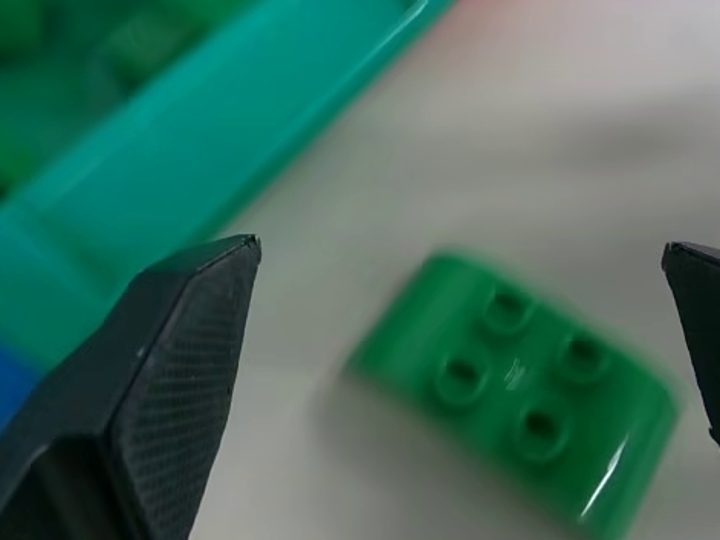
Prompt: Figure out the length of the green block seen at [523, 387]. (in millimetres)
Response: Roughly 66mm

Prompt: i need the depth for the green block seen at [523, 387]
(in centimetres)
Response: Roughly 12.5cm

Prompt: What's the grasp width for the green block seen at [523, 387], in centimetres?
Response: Roughly 3.6cm

